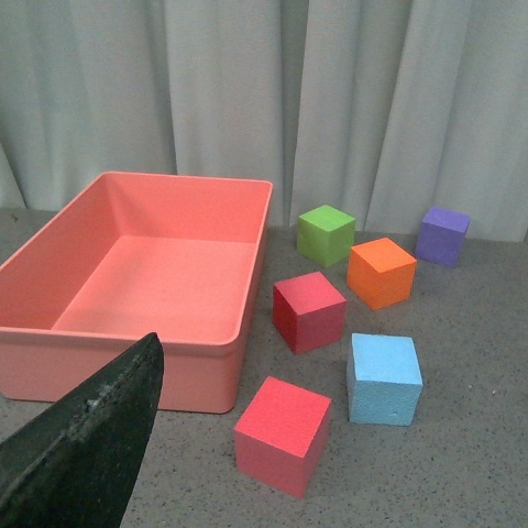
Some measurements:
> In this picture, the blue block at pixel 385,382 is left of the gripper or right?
Right
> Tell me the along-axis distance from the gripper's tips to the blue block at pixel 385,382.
205 millimetres
